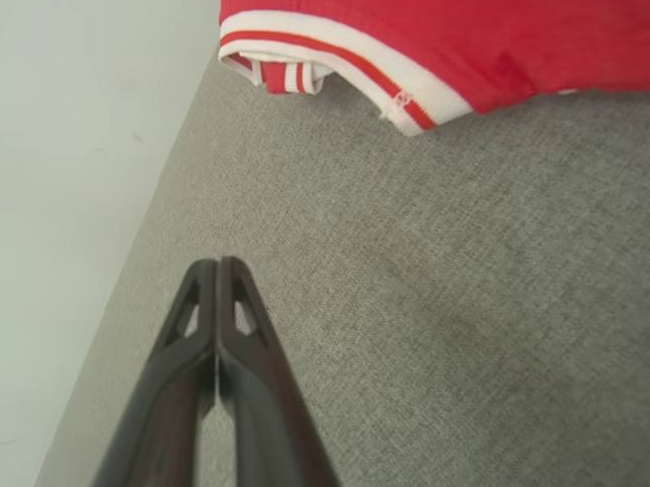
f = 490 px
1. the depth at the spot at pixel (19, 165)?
~48.3 cm.
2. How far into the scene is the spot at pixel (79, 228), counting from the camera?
~54.2 cm.
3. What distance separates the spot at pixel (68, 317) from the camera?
~59.0 cm.
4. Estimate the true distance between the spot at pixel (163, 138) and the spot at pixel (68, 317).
~27.0 cm.
